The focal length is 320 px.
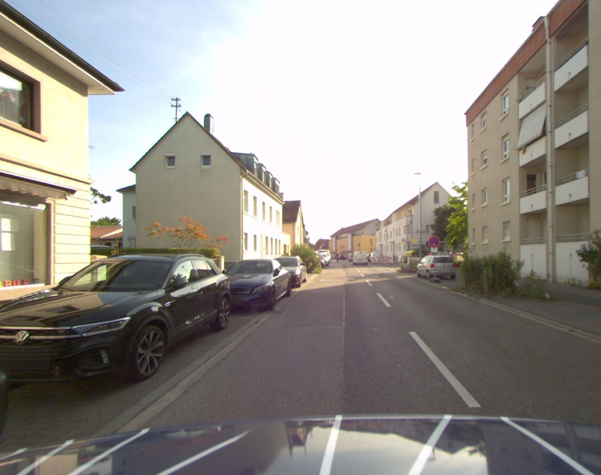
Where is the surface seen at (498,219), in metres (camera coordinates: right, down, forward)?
(13.21, -1.20, 20.08)

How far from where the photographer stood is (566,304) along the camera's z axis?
31.3 ft

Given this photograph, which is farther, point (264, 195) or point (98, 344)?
point (264, 195)

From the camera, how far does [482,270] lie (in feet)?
37.5

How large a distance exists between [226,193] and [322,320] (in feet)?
62.0

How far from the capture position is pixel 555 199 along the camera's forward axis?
14305 mm

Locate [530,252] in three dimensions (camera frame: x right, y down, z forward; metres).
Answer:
(12.65, 0.79, 16.25)

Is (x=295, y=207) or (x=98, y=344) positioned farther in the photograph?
(x=295, y=207)

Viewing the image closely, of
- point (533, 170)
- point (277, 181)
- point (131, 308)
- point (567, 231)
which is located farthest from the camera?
point (277, 181)

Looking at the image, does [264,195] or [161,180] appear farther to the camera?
[264,195]

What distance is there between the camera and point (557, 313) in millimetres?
8338

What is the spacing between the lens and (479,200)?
23.1 metres

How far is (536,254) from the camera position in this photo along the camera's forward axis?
619 inches

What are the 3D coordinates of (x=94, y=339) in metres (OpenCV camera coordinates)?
(-2.15, 1.10, 3.67)

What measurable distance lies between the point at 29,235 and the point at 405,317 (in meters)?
10.5

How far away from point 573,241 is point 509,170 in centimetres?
635

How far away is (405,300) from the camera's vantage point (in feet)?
36.5

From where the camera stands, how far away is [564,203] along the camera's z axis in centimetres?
1360

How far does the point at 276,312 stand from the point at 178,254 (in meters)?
13.7

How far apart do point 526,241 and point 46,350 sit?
20.8 meters

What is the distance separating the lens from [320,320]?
26.1 feet

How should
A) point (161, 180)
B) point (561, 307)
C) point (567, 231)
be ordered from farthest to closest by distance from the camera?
point (161, 180) > point (567, 231) > point (561, 307)

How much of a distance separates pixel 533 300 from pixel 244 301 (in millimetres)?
9165
